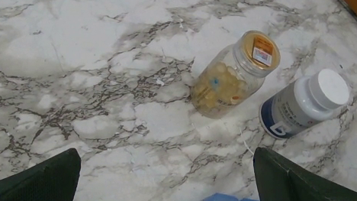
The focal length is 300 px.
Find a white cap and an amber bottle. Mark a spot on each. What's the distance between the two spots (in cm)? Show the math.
White cap: at (330, 89), depth ≈ 27.8 cm
Amber bottle: at (233, 73), depth ≈ 25.7 cm
Offset across the image ≈ 9.5 cm
Depth offset = 27.8 - 25.7 = 2.1 cm
Straight-line distance = √(offset across the image² + depth offset²) = √(9.5² + 2.1²) = 9.7 cm
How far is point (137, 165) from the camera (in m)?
0.270
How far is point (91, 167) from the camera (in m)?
0.254
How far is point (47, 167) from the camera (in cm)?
11.4
